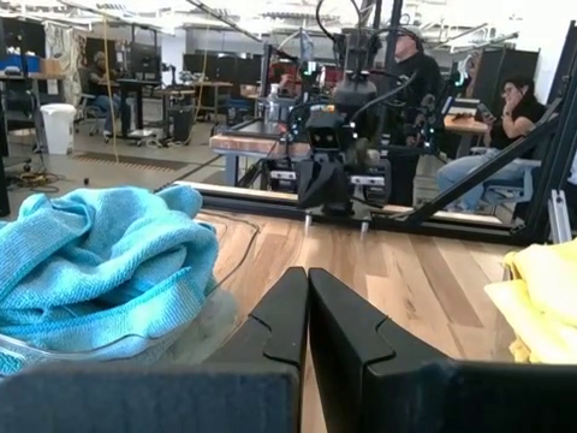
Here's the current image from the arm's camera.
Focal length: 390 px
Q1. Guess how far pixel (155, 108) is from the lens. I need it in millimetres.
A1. 4931

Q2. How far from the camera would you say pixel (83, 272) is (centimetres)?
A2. 25.9

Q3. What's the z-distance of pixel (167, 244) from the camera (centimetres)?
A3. 28.8

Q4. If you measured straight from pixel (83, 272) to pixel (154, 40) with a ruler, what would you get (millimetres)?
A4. 4863

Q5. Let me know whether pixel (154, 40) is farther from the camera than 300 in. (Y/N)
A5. N

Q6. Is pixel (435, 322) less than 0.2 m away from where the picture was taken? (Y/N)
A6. N

